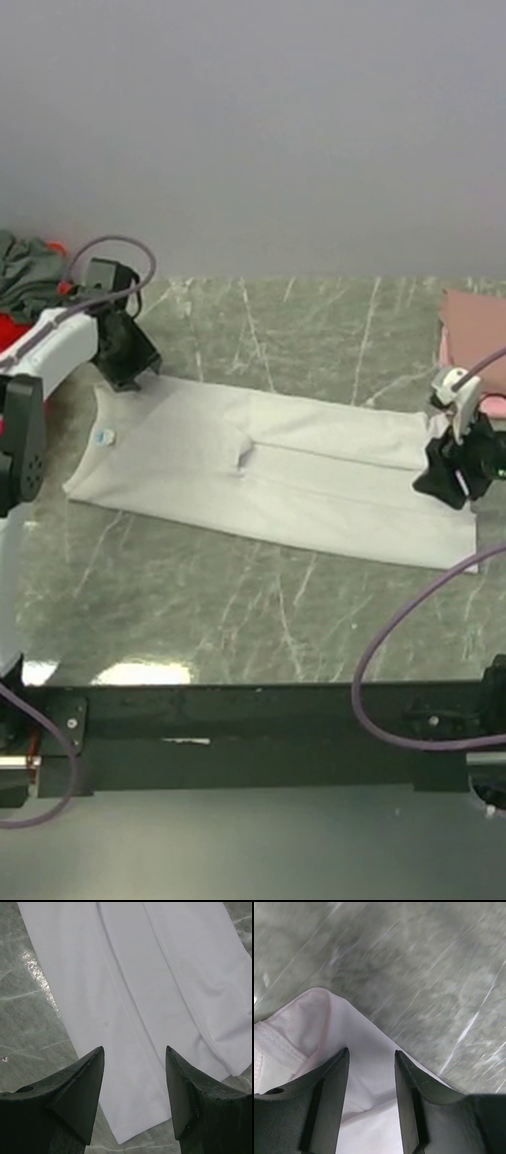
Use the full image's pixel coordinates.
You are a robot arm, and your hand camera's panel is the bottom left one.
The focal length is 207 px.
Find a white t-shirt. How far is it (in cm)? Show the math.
Pixel: (142, 980)
Edge pixels: (64, 1025), (243, 944)
Span in pixels = √((243 - 64)² + (1025 - 944)²) = 196 px
Physical span ≈ 25.6 cm
Distance = focal length × physical span / span in pixels = 207 × 25.6 / 196 = 27.0 cm
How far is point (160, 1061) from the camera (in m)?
0.265
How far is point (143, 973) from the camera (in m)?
0.271
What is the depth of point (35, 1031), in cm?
27.4
